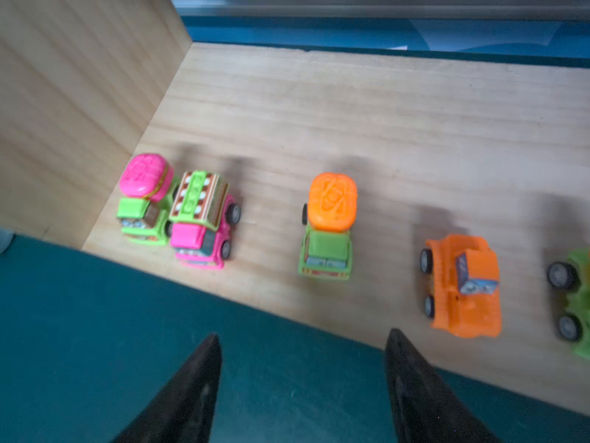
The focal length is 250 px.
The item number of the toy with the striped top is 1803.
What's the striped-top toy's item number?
Its item number is 1803.
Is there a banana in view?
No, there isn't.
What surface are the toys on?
A light wooden surface
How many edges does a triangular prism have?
Nine edges
Camera-wise, the spot at x=463, y=349 or the spot at x=169, y=237, which is closer?
I'd say the spot at x=463, y=349.
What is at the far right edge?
It is a green toy vehicle with black wheels, partly cut off by the edge of the picture.
